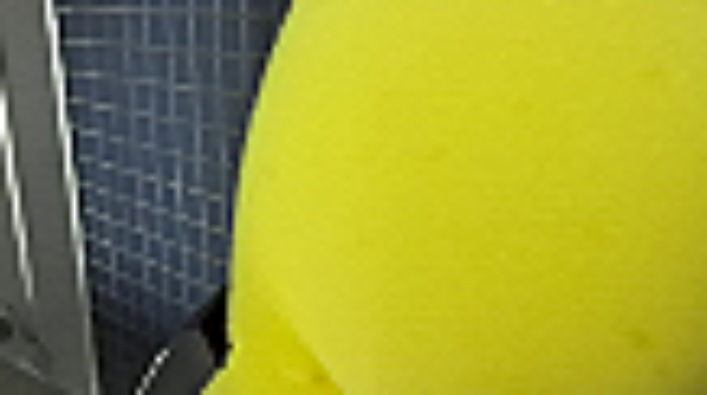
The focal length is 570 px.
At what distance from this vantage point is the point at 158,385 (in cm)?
53.2

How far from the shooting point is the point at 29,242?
3.423 feet

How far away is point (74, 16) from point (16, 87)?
0.165 m

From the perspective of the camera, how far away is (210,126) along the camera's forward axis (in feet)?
2.630

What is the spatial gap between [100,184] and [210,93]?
1.223 feet

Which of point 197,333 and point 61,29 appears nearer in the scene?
point 197,333

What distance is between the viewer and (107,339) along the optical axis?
1.148m

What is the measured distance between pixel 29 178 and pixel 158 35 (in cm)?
41.4

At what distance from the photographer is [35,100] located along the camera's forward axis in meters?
0.994

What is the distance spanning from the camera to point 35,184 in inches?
40.47

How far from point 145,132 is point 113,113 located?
89mm

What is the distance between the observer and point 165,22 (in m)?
0.809

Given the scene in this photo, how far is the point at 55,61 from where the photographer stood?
100.5cm

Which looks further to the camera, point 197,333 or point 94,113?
point 94,113

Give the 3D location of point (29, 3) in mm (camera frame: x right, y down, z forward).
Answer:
(-557, -334, 949)

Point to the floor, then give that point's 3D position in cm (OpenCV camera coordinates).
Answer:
(158, 119), at (-30.3, -12.1, 87.2)

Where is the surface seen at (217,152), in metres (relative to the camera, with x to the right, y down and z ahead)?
(-0.195, -0.065, 0.807)

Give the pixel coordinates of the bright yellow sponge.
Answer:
[561,171]

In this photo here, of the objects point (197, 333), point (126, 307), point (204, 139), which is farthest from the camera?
point (126, 307)
